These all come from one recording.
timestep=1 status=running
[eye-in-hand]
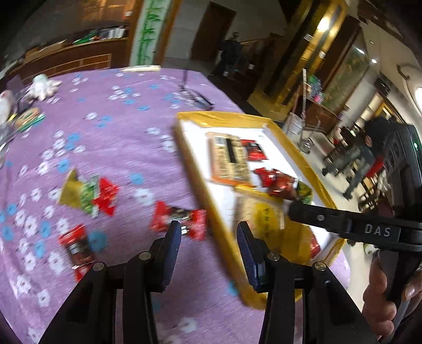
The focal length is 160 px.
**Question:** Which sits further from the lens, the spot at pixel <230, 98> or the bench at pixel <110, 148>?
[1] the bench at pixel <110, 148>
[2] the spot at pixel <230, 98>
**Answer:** [2]

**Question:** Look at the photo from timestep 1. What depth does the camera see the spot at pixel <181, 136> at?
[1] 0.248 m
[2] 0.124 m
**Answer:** [1]

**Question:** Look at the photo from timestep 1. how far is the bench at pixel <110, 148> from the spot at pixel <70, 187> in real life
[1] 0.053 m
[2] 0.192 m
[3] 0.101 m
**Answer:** [3]

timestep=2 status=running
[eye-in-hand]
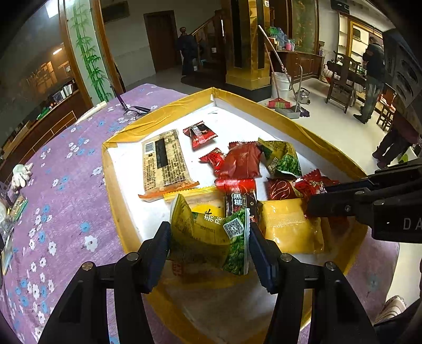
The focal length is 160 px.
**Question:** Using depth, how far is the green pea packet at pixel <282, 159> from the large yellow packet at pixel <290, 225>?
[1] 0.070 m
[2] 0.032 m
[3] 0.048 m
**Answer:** [1]

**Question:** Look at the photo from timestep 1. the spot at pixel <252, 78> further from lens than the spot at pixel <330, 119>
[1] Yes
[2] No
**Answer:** [2]

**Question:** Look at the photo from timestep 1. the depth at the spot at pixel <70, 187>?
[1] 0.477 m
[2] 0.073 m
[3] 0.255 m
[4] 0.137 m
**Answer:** [4]

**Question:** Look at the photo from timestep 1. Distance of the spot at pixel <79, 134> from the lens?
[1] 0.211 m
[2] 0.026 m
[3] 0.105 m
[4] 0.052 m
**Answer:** [1]

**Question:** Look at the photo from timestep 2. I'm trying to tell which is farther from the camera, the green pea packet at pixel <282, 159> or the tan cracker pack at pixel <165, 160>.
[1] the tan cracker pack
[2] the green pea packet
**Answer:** [1]

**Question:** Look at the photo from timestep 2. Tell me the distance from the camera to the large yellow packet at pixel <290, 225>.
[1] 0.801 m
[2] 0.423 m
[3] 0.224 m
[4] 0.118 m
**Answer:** [4]

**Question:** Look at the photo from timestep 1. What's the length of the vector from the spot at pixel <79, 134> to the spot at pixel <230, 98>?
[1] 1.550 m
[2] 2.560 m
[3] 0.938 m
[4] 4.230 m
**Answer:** [2]

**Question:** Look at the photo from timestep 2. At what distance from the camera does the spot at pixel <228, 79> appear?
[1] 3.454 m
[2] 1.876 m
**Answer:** [2]

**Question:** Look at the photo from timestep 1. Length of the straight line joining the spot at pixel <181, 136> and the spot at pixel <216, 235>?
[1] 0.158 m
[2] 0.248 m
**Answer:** [1]

